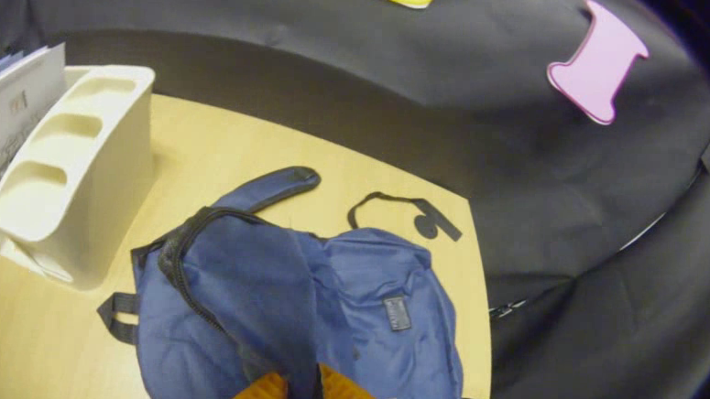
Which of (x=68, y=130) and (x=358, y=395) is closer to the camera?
(x=358, y=395)

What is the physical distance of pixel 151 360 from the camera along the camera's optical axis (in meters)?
0.207

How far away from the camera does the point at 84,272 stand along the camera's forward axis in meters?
0.230

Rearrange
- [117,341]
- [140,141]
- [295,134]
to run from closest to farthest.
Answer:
[117,341]
[140,141]
[295,134]

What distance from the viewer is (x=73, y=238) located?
0.188 metres

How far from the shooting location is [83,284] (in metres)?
0.240

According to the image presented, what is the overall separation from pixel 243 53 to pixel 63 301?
20.78 inches

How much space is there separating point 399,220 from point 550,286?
57.5cm

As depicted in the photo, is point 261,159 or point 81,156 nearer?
point 81,156

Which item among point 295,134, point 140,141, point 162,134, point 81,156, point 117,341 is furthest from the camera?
point 295,134

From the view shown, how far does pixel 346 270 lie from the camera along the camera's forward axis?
364 mm

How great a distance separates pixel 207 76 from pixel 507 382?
115.1 cm

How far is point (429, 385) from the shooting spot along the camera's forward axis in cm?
28.9

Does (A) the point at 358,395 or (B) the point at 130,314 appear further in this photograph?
(B) the point at 130,314

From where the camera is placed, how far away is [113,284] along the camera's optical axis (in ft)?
0.886

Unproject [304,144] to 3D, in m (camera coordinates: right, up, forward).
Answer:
(-0.096, 0.130, 0.597)

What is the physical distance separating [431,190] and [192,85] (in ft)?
1.861

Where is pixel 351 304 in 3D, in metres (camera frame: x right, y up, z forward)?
(-0.002, -0.137, 0.335)

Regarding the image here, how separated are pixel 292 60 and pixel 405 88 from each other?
0.194m

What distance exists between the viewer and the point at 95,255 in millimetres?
241

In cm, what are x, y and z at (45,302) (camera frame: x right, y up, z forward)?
(-38.6, -11.9, 20.4)

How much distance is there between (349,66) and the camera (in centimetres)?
46.9

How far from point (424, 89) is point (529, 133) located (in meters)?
0.210
